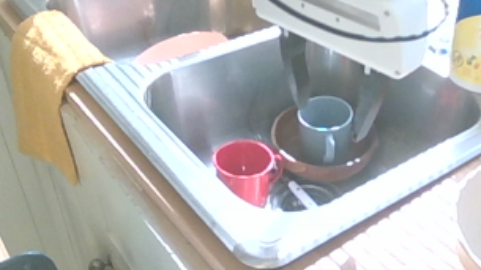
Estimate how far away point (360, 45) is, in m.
0.559
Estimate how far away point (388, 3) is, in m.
0.505
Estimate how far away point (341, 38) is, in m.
0.573
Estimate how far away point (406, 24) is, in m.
0.508
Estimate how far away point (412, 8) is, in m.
0.508
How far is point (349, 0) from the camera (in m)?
0.548
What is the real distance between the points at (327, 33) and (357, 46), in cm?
3.6
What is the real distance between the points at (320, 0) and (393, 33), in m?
0.084
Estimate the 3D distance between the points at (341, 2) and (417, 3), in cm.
7.5
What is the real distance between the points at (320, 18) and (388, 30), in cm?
7.9
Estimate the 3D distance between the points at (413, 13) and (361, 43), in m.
0.063
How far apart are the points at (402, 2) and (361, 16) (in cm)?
5.2
